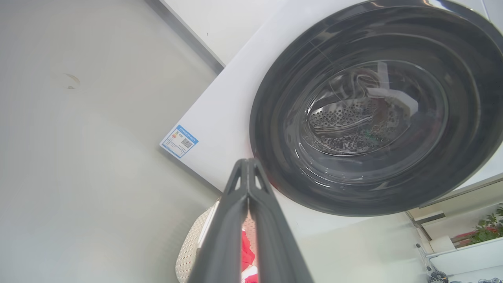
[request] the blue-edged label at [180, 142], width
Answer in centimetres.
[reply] 6.8 cm
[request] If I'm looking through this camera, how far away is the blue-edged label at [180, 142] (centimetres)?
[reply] 54.7 cm
